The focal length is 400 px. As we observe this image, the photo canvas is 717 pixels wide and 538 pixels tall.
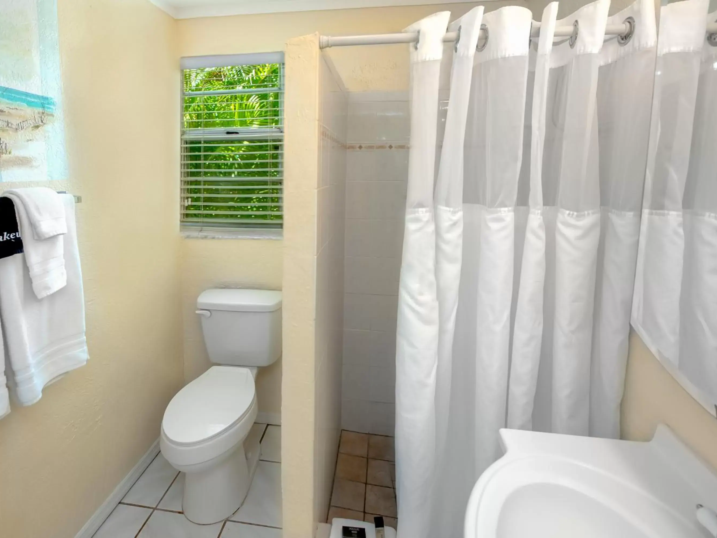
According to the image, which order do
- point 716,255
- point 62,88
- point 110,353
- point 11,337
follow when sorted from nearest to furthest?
point 716,255, point 11,337, point 62,88, point 110,353

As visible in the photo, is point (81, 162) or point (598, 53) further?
point (81, 162)

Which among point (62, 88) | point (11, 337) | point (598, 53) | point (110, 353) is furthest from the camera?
point (110, 353)

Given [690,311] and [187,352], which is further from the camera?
[187,352]

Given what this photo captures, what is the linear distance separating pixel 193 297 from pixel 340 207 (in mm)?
1066

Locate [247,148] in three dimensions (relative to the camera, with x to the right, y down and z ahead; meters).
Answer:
(-0.59, -0.64, 2.15)

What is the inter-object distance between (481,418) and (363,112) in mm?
1431

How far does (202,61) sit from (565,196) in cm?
194

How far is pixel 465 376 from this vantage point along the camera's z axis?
1243 mm

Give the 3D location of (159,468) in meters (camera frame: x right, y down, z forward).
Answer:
(-0.97, 0.97, 1.98)

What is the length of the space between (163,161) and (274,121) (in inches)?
23.3

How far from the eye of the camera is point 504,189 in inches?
40.6

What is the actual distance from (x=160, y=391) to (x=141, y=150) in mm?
1207

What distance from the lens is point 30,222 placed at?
47.4 inches

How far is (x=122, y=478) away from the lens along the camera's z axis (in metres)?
1.83

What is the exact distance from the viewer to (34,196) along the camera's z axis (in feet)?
4.02

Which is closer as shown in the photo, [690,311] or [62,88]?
[690,311]

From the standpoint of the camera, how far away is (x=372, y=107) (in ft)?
6.20

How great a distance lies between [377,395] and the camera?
2108 mm

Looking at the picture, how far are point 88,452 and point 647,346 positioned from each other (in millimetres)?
1968

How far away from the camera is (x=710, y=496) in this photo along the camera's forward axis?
0.69 m

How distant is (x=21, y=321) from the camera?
1.19 metres

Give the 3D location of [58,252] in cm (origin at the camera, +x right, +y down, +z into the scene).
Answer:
(-95, -5, 129)
